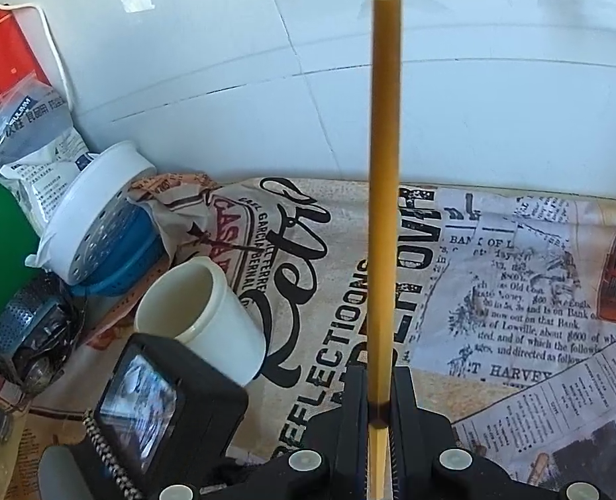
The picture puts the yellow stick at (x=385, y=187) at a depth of 7.5 centimetres.
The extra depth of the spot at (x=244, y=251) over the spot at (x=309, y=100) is 10.9 centimetres.
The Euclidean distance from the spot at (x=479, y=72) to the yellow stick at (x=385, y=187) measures 26.3 centimetres.
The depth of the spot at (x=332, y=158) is 41.4 centimetres.
